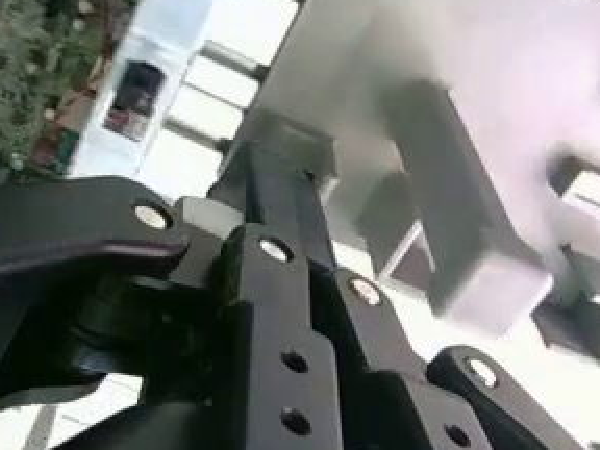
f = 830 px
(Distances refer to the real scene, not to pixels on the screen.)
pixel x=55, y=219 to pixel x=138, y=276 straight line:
1.4 centimetres
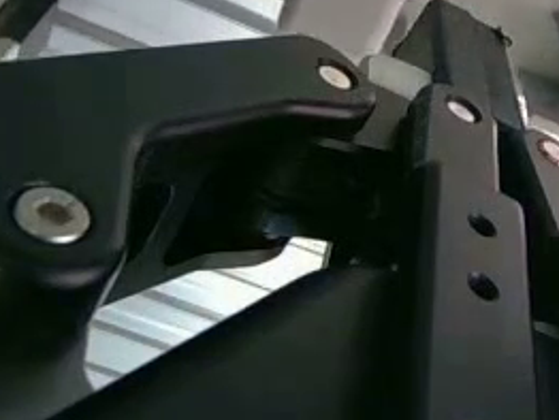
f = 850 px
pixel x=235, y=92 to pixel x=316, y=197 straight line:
1.9 centimetres
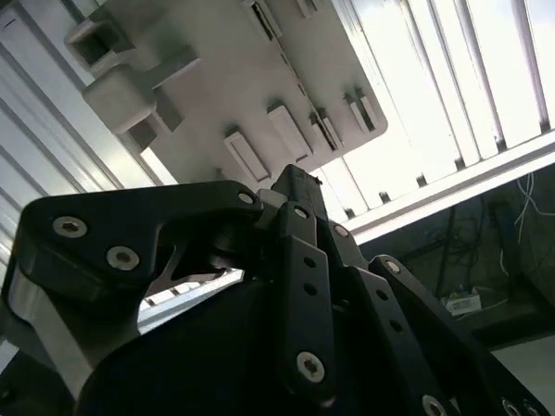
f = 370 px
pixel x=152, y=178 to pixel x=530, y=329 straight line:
168.3 centimetres
